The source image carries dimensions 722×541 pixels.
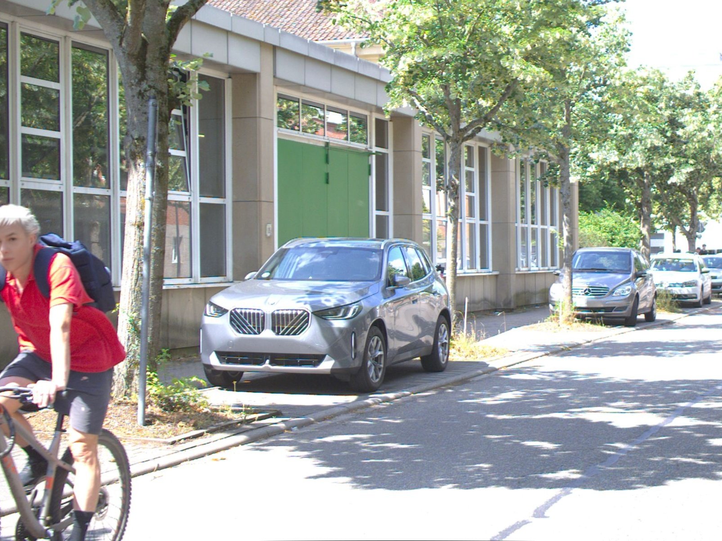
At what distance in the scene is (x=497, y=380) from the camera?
18.6 meters

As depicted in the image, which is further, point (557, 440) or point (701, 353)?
point (701, 353)

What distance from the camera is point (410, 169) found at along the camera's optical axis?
30.3 meters

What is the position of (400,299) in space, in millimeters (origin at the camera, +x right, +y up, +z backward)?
(443, -321, -17141)

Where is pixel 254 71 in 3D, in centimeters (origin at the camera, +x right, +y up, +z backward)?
(-156, 290, -2262)

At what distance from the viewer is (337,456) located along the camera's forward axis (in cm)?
1173

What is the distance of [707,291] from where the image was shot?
136 feet

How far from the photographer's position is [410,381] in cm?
1805

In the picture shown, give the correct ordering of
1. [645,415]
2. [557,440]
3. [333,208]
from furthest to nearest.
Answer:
[333,208] > [645,415] > [557,440]

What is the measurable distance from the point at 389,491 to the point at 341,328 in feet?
20.0

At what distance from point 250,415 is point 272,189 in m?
9.85

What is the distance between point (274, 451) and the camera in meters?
12.0

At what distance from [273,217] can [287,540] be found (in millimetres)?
14936

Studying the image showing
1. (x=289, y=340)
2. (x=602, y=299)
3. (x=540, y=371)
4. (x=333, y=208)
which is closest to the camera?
(x=289, y=340)

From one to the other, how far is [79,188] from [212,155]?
3674mm

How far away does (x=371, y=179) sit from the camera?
28638 millimetres

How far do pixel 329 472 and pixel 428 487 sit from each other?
106 cm

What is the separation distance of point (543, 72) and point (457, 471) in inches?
414

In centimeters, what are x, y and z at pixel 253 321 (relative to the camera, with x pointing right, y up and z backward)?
(-112, -52, -1617)

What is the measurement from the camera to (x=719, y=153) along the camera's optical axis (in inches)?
1807

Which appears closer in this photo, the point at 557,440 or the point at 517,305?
the point at 557,440

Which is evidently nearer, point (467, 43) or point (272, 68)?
point (467, 43)

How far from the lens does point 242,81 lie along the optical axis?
2310cm
